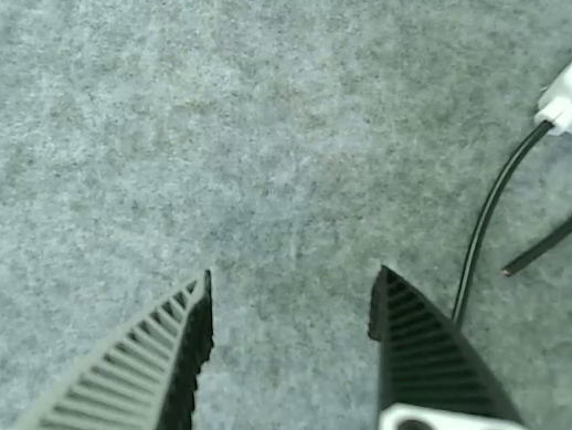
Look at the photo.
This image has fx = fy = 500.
From the camera's viewpoint, the farther of the spot at pixel (186, 376) and the spot at pixel (242, 323) is the spot at pixel (242, 323).
From the lens, the spot at pixel (532, 339) is about 0.16 m away.
In this photo, of the spot at pixel (541, 88) and the spot at pixel (488, 397), the more distant one is the spot at pixel (541, 88).
The nearer to the camera, of the spot at pixel (520, 0) and the spot at pixel (416, 376), is the spot at pixel (416, 376).
